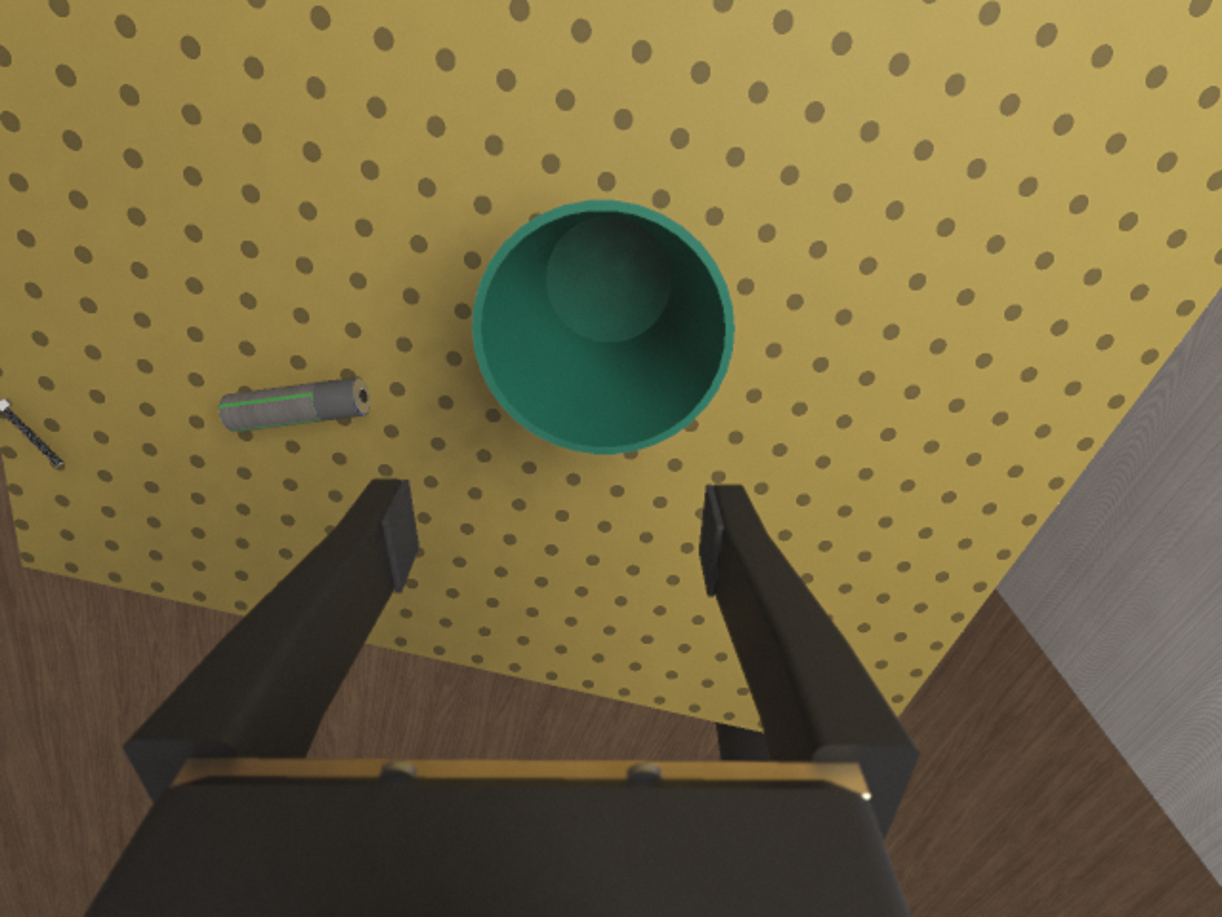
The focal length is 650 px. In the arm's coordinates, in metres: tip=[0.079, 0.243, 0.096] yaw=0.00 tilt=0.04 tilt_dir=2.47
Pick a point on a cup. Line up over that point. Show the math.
Cup: pixel (604, 327)
Where the gripper would land: (588, 338)
Offset right in the picture ~ 0.008 m
Offset up in the picture ~ 0.005 m
Picture right, in the arm's axes = (cos(yaw), sin(yaw)) = (cos(0.00), sin(0.00)) = (1.000, 0.000)
Picture up, in the arm's axes = (-sin(yaw), cos(yaw)) = (0.000, 1.000)
Move = offset right * picture right + offset up * picture up = 0.008 * (1.000, 0.000) + 0.005 * (0.000, 1.000) = (0.008, 0.005) m
Goal = tip + move = (0.079, 0.243) + (0.008, 0.005) = (0.087, 0.248) m
Length of the move = sqrt(0.008**2 + 0.005**2) = 0.009 m
Already lined up (within 0.02 m)? 0.009 < 0.02, so yes
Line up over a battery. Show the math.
Battery: pixel (294, 404)
Where the gripper would land: (588, 338)
Offset right in the picture ~ -0.133 m
Offset up in the picture ~ -0.031 m
Picture right, in the arm's axes = (cos(yaw), sin(yaw)) = (cos(0.00), sin(0.00)) = (1.000, 0.000)
Picture up, in the arm's axes = (-sin(yaw), cos(yaw)) = (0.000, 1.000)
Move = offset right * picture right + offset up * picture up = -0.133 * (1.000, 0.000) + (-0.031) * (0.000, 1.000) = (-0.133, -0.031) m
Goal = tip + move = (0.079, 0.243) + (-0.133, -0.031) = (-0.054, 0.212) m
Length of the move = sqrt((-0.133)**2 + (-0.031)**2) = 0.137 m
Already lined up (within 0.02 m)? 0.137 >= 0.02, so no
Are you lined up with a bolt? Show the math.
Bolt: pixel (27, 432)
Where the gripper would land: (588, 338)
Offset right in the picture ~ -0.276 m
Offset up in the picture ~ -0.056 m
Picture right, in the arm's axes = (cos(yaw), sin(yaw)) = (cos(0.00), sin(0.00)) = (1.000, 0.000)
Picture up, in the arm's axes = (-sin(yaw), cos(yaw)) = (0.000, 1.000)
Move = offset right * picture right + offset up * picture up = -0.276 * (1.000, 0.000) + (-0.056) * (0.000, 1.000) = (-0.276, -0.056) m
Goal = tip + move = (0.079, 0.243) + (-0.276, -0.056) = (-0.197, 0.187) m
Length of the move = sqrt((-0.276)**2 + (-0.056)**2) = 0.282 m
Lined up (within 0.02 m)? 0.282 >= 0.02, so no
